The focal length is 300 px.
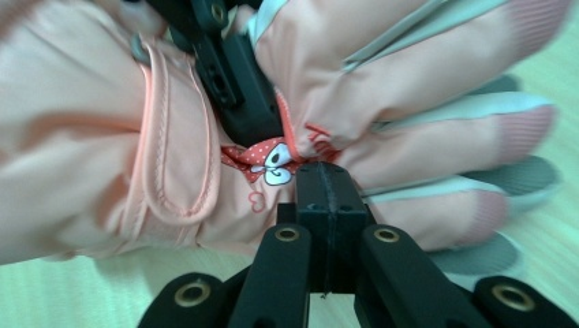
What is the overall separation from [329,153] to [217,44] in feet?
0.16

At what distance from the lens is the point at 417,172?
0.294 ft

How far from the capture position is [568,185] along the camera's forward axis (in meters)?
0.14

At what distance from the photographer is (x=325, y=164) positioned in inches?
3.77

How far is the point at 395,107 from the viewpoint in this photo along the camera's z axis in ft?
0.27

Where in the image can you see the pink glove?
(89, 137)

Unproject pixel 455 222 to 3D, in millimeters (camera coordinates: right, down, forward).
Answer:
(50, 17, 88)

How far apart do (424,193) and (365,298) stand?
0.129ft

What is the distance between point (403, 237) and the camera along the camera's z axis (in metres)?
0.07

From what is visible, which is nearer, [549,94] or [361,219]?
[361,219]

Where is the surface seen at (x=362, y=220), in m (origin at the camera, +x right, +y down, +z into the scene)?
(0.018, 0.014, 0.072)

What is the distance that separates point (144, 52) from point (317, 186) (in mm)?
66

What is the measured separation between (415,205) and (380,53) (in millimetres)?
46

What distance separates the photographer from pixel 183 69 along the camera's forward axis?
3.72 inches

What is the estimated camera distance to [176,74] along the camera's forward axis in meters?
0.10

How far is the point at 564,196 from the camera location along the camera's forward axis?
0.437ft

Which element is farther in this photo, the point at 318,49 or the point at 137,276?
the point at 137,276

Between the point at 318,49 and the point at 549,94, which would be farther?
the point at 549,94
